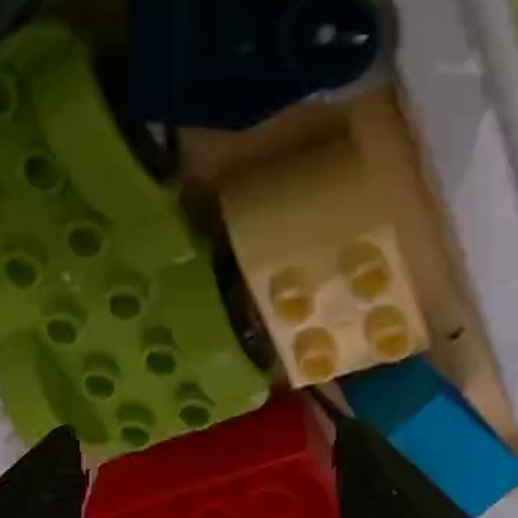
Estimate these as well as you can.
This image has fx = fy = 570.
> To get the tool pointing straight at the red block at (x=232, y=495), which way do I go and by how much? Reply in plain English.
0.6 centimetres to the right and 4.6 centimetres down, then it's aligned.
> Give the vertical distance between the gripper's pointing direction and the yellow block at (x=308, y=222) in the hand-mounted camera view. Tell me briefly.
About 2.6 centimetres up.
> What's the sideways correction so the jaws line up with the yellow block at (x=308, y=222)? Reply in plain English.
2.0 centimetres to the right to line up with the yellow block at (x=308, y=222).
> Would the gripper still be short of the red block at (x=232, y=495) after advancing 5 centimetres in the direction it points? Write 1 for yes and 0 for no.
0
